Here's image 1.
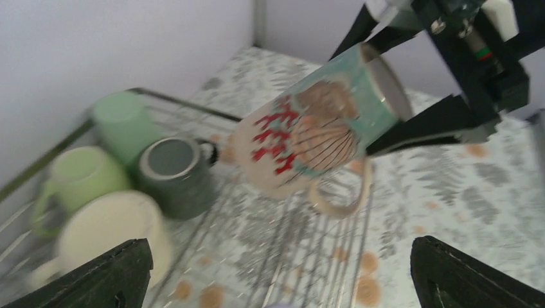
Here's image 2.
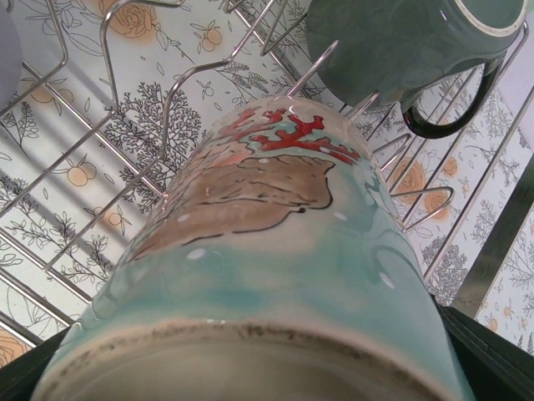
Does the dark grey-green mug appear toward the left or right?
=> Right
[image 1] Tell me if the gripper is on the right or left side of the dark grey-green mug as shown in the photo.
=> Right
